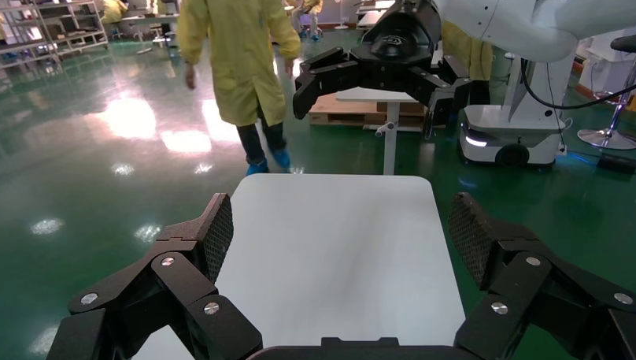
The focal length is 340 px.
depth to the point at (x=274, y=314) = 2 ft
measured depth of the point at (x=299, y=181) = 3 ft
line length the point at (x=274, y=314) to the point at (x=614, y=213) = 6 ft
the point at (x=589, y=209) depth value = 6 ft
line length the point at (x=630, y=227) to the point at (x=434, y=222) = 5 ft
estimated depth of the point at (x=434, y=222) = 3 ft
depth reading for the point at (x=614, y=213) = 6 ft
dist the point at (x=589, y=209) to the point at (x=299, y=181) = 5 ft
